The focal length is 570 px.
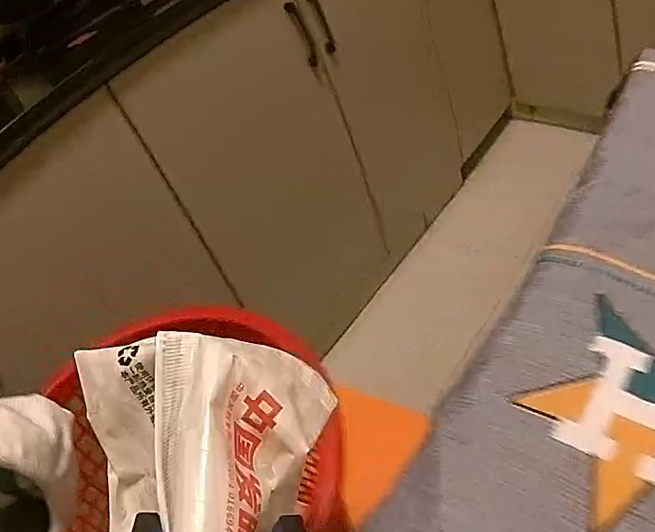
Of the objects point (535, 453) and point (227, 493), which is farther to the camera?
point (535, 453)

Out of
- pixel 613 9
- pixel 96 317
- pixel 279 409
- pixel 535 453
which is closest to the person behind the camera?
pixel 279 409

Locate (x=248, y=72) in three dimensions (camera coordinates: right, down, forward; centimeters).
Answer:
(-11.2, -31.0, 85.2)

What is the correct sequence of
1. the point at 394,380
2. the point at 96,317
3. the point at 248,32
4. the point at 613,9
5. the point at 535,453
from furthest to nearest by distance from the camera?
the point at 613,9 > the point at 394,380 > the point at 248,32 > the point at 96,317 > the point at 535,453

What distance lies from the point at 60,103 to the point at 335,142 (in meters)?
0.544

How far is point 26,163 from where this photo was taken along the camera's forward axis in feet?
1.999

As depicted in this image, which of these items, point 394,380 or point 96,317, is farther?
point 394,380

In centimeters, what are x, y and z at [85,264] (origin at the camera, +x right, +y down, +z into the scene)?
(-32.0, -0.9, 70.6)

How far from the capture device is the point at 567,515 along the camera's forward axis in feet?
0.567

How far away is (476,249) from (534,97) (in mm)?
600

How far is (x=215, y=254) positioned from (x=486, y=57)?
1015 mm

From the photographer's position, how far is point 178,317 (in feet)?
0.991

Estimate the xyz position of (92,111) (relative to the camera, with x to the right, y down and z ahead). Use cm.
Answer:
(-29.0, -21.1, 66.5)

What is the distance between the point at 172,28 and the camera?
28.63 inches

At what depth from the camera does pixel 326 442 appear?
0.697ft

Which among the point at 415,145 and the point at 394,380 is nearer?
the point at 394,380

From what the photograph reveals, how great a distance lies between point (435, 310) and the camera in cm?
121.4

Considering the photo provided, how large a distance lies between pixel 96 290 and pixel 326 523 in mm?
627

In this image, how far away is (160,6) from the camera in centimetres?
72.3

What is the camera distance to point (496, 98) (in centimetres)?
154.3

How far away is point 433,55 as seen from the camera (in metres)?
1.247

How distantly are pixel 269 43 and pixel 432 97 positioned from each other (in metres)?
0.531

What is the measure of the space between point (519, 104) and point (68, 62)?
1.347 meters
